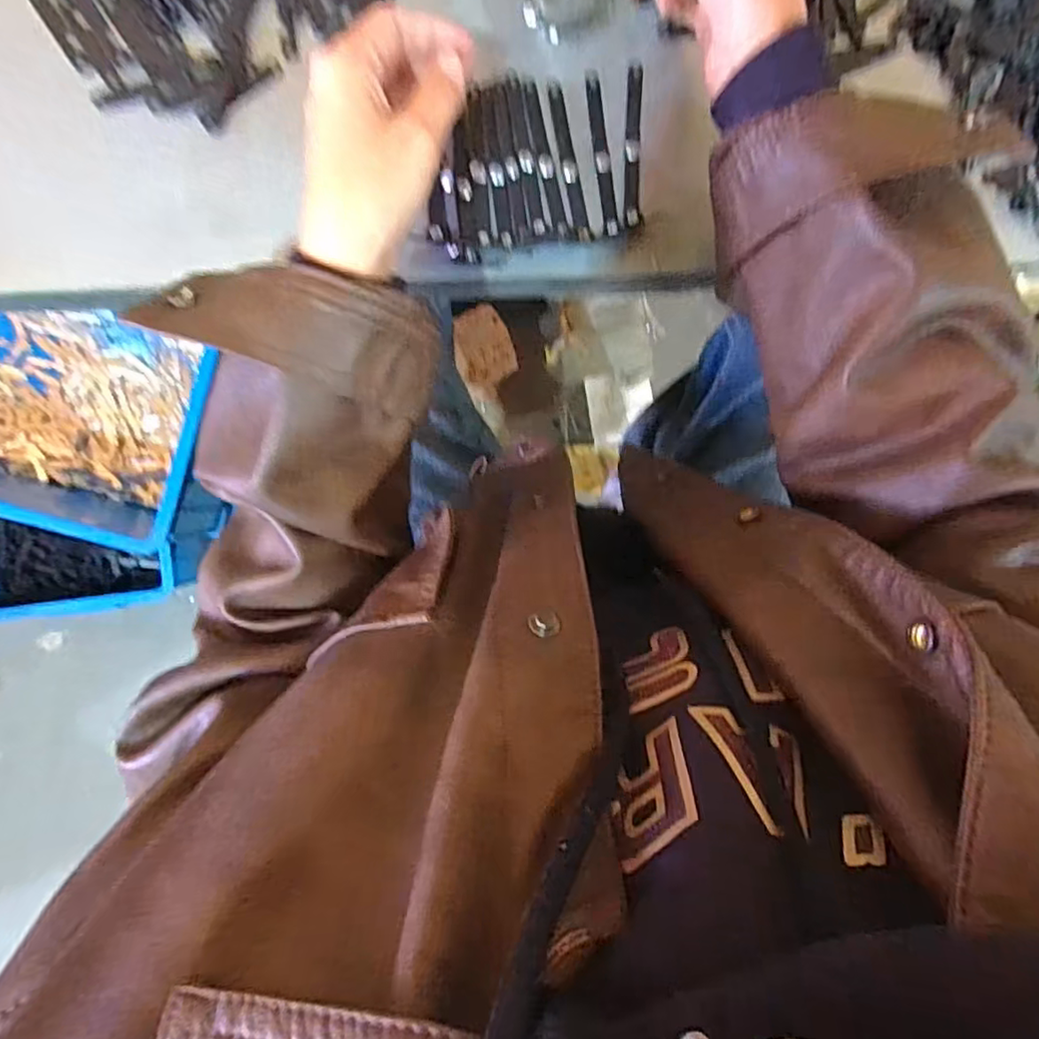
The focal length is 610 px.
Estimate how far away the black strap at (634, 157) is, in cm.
34.8
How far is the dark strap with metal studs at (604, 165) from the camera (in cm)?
34.6
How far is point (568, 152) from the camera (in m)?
0.343
